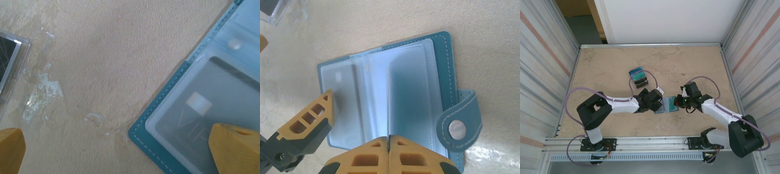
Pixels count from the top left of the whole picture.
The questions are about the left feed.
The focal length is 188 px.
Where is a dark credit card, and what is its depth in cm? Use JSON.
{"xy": [202, 110], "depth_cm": 10.1}
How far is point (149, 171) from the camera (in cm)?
11.0
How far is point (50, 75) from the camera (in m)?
0.148
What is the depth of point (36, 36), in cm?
16.1
